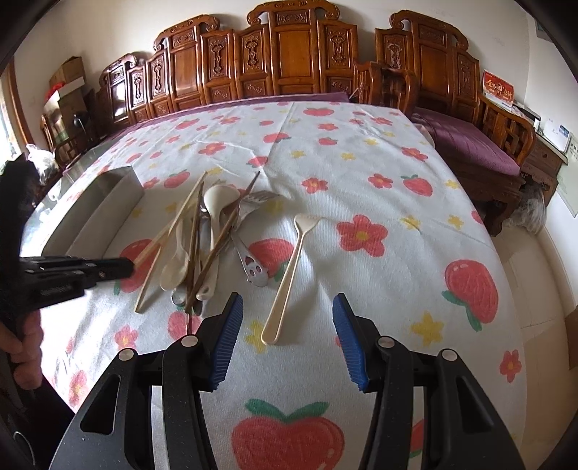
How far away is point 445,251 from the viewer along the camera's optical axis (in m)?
0.20

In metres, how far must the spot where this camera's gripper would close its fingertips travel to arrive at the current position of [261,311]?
0.06

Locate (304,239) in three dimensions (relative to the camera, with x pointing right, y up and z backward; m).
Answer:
(0.017, 0.004, -0.225)

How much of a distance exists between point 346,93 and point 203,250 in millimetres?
1154

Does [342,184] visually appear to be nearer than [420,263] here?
No

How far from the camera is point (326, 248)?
0.709ft

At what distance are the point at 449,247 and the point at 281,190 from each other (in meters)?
0.22

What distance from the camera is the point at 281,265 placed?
0.21m

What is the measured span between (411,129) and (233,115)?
459 mm

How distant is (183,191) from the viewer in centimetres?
30.3

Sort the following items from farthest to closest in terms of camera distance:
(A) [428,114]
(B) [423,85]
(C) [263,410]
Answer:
(B) [423,85] > (A) [428,114] > (C) [263,410]

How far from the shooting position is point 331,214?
24.5cm

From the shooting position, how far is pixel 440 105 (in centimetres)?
86.6

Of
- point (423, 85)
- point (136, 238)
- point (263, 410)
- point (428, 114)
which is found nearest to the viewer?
point (263, 410)

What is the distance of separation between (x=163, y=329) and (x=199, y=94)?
56.79 inches

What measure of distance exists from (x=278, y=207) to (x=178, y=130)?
1.585 ft

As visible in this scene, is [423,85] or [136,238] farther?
[423,85]

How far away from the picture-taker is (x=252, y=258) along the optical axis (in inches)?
8.17

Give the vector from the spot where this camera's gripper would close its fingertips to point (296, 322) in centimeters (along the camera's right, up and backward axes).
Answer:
(0.6, -2.6, -4.2)

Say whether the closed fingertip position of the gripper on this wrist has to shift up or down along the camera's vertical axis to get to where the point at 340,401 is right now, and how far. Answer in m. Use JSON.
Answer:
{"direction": "down", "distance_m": 0.076}

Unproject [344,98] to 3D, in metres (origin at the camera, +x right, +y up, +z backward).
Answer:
(0.276, 0.704, -0.890)

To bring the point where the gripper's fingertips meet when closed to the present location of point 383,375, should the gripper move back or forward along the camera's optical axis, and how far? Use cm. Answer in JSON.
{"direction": "back", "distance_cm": 6.9}

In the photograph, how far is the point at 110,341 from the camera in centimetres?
15.8

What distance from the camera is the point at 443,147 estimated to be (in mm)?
590

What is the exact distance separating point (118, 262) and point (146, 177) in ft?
0.89

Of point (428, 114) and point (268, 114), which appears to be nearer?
point (268, 114)

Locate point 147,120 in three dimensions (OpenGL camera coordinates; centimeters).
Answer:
(-100.2, 88.1, -118.1)
